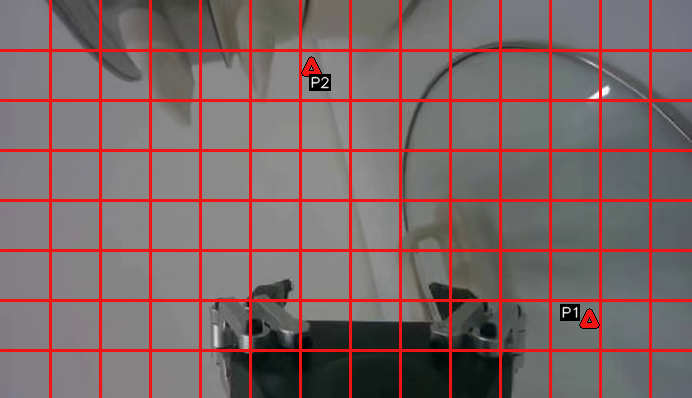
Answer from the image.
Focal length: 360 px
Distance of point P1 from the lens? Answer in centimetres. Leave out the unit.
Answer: 20
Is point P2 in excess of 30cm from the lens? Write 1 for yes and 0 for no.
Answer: 1
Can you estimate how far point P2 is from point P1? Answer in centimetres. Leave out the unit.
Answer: 50
